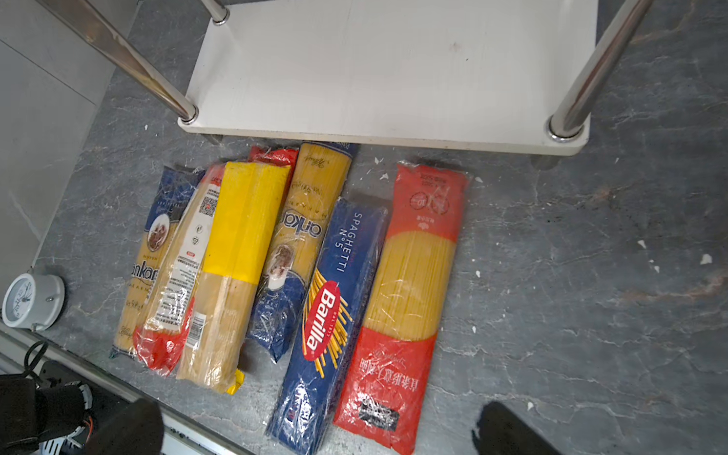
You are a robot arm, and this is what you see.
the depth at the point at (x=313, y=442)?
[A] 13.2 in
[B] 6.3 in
A
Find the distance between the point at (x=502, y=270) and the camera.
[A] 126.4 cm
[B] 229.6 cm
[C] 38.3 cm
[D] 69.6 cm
C
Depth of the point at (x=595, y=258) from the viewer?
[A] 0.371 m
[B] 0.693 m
A
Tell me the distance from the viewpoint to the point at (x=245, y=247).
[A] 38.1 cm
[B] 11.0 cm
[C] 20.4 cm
A
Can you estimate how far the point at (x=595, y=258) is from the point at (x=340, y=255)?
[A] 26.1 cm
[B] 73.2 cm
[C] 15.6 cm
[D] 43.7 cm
A
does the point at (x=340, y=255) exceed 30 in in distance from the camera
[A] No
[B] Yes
A
